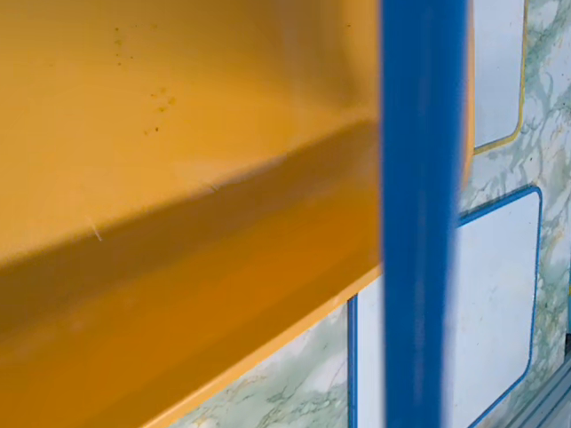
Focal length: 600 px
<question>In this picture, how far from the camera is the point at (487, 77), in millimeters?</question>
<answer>499 mm</answer>
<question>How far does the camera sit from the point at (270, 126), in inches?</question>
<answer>13.4 in</answer>
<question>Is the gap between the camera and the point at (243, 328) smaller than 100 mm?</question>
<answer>No</answer>
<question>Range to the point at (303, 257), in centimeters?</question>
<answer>31.6 cm</answer>
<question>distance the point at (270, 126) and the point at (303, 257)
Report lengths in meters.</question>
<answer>0.074 m</answer>
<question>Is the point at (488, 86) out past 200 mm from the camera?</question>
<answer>Yes</answer>
